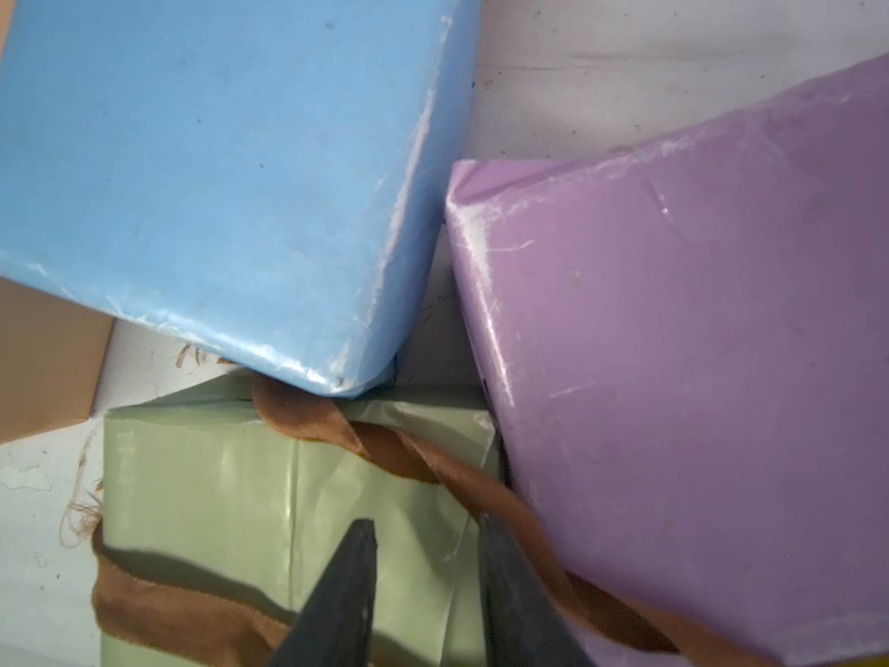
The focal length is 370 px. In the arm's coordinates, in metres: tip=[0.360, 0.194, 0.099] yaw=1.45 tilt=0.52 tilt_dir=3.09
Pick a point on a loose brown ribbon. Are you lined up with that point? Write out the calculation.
Loose brown ribbon: pixel (404, 447)
Where the gripper would land: (425, 515)
Error right in the picture ~ -0.006 m
Error up in the picture ~ 0.017 m
Picture right, in the arm's axes = (cos(yaw), sin(yaw)) = (cos(1.45), sin(1.45)) = (0.121, 0.993)
Picture up, in the arm's axes = (-sin(yaw), cos(yaw)) = (-0.993, 0.121)
Move = error right * picture right + error up * picture up = -0.006 * (0.121, 0.993) + 0.017 * (-0.993, 0.121) = (-0.018, -0.004) m
Goal = tip + move = (0.360, 0.194) + (-0.018, -0.004) = (0.342, 0.190) m
Length of the move = sqrt((-0.018)**2 + (-0.004)**2) = 0.018 m
Lined up (within 0.02 m)? 0.018 < 0.02, so yes
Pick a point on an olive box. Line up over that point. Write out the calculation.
Olive box: pixel (218, 479)
Where the gripper would land: (425, 515)
Error right in the picture ~ -0.064 m
Error up in the picture ~ 0.006 m
Picture right, in the arm's axes = (cos(yaw), sin(yaw)) = (cos(1.45), sin(1.45)) = (0.121, 0.993)
Picture up, in the arm's axes = (-sin(yaw), cos(yaw)) = (-0.993, 0.121)
Move = error right * picture right + error up * picture up = -0.064 * (0.121, 0.993) + 0.006 * (-0.993, 0.121) = (-0.014, -0.063) m
Goal = tip + move = (0.360, 0.194) + (-0.014, -0.063) = (0.346, 0.131) m
Length of the move = sqrt((-0.014)**2 + (-0.063)**2) = 0.065 m
Lined up to begin with (within 0.02 m)? 0.065 >= 0.02, so no
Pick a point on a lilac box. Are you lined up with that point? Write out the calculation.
Lilac box: pixel (732, 346)
Where the gripper would land: (425, 515)
Error right in the picture ~ 0.077 m
Error up in the picture ~ 0.046 m
Picture right, in the arm's axes = (cos(yaw), sin(yaw)) = (cos(1.45), sin(1.45)) = (0.121, 0.993)
Picture up, in the arm's axes = (-sin(yaw), cos(yaw)) = (-0.993, 0.121)
Move = error right * picture right + error up * picture up = 0.077 * (0.121, 0.993) + 0.046 * (-0.993, 0.121) = (-0.036, 0.082) m
Goal = tip + move = (0.360, 0.194) + (-0.036, 0.082) = (0.324, 0.276) m
Length of the move = sqrt((-0.036)**2 + 0.082**2) = 0.090 m
Lined up (within 0.02 m)? 0.090 >= 0.02, so no
